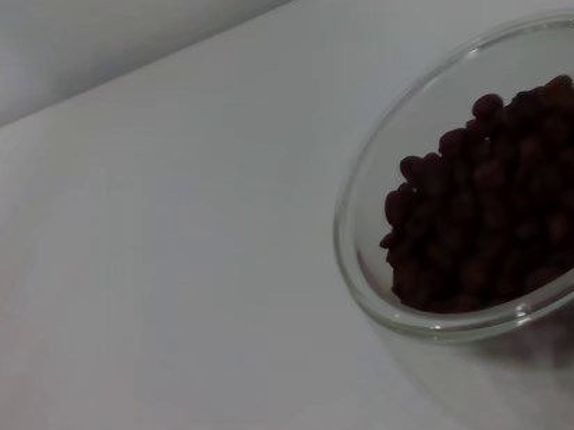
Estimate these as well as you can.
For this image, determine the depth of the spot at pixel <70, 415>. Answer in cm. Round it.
39 cm
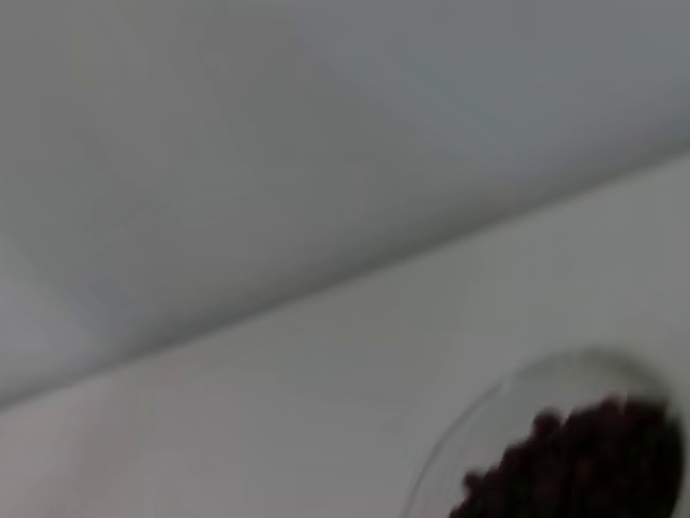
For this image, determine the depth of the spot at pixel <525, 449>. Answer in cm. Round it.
28 cm
